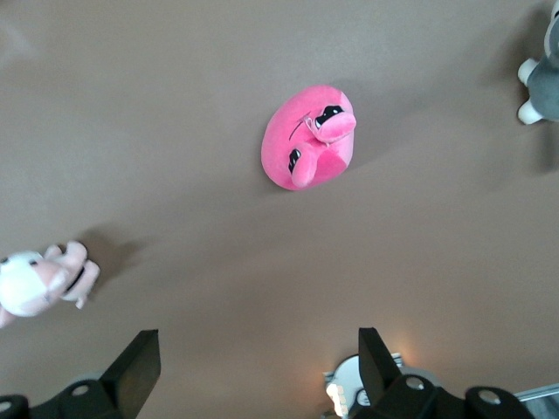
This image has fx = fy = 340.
The range from the camera to the spot at (34, 232) is 28.6 inches.
Between the spot at (16, 46) and the spot at (527, 127), the distance is 37.9 inches.
Relative to the camera, the spot at (323, 88) sits at a depth of 21.2 inches.
By my estimate, the spot at (431, 373) is 31.2 inches from the camera.
From the lens, the spot at (16, 46) is about 24.4 inches away.
The range from the camera to the spot at (504, 207) is 26.5 inches.
The depth of the spot at (527, 127) is 24.8 inches.
